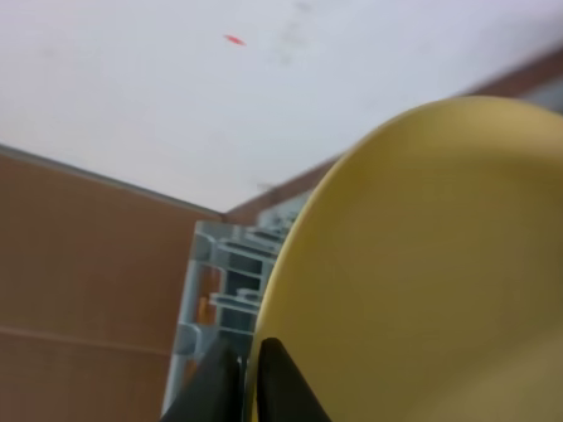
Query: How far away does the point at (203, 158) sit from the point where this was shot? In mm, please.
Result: Roughly 464 millimetres from the viewpoint.
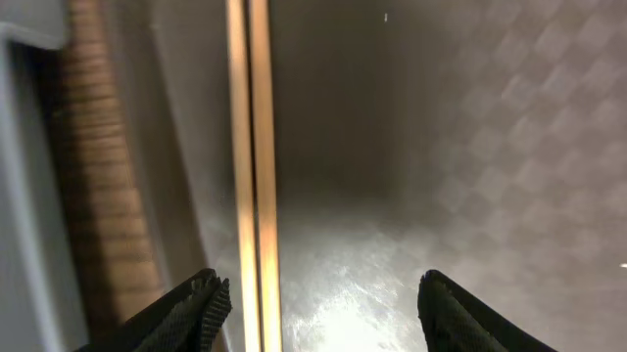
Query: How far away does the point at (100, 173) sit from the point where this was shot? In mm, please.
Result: Roughly 137 millimetres from the viewpoint.
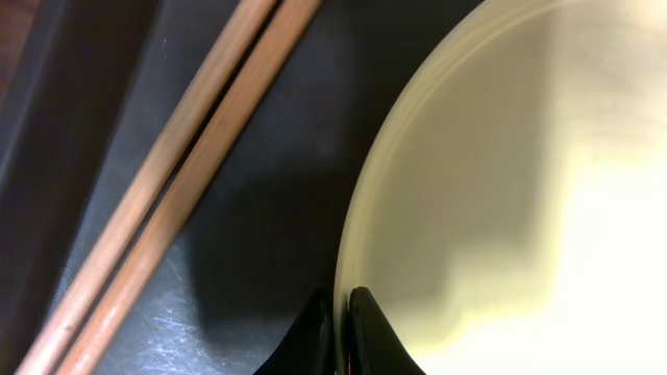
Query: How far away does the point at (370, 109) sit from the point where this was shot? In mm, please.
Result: Roughly 95 millimetres from the viewpoint.
